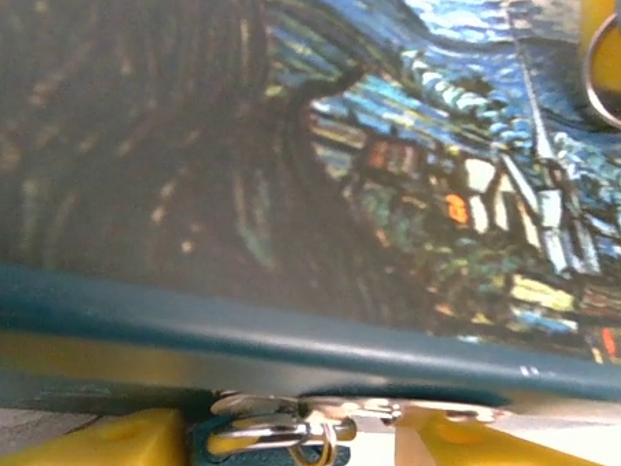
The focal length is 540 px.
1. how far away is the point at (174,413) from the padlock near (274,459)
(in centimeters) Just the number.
2.0
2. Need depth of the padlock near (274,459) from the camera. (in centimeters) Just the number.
9.2
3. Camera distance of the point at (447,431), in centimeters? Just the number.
8.0
